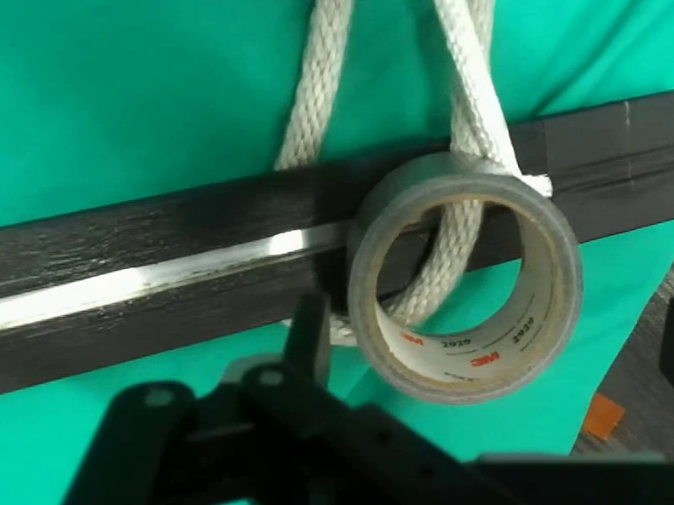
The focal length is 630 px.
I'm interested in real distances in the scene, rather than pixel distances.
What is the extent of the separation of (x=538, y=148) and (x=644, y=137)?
6.1cm

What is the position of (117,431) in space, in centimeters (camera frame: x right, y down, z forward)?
(-3.4, 2.8, 10.2)

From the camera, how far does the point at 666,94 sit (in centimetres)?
31.1

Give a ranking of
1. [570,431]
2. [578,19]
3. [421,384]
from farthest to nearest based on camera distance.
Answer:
1. [570,431]
2. [578,19]
3. [421,384]

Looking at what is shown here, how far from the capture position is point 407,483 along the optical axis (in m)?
0.083

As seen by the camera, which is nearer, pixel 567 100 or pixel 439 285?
pixel 439 285

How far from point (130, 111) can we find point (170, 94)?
0.019m

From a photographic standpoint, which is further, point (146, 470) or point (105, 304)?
point (105, 304)

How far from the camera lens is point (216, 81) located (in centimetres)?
28.7

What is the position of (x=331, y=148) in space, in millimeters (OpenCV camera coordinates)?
(-2, -51, 305)

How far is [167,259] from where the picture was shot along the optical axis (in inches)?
10.90

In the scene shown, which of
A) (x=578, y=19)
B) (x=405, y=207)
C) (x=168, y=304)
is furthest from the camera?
(x=578, y=19)

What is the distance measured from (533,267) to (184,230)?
154 millimetres

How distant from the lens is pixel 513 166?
0.279 metres

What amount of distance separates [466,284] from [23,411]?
22.1 cm

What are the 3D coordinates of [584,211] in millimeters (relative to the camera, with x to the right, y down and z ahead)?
(129, -21, 316)

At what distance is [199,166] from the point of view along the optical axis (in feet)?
0.966

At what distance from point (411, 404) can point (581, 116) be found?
0.174 m

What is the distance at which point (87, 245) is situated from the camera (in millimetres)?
268

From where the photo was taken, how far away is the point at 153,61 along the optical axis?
0.280 metres

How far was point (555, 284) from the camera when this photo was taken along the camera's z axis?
0.248m

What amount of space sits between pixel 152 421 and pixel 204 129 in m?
0.207
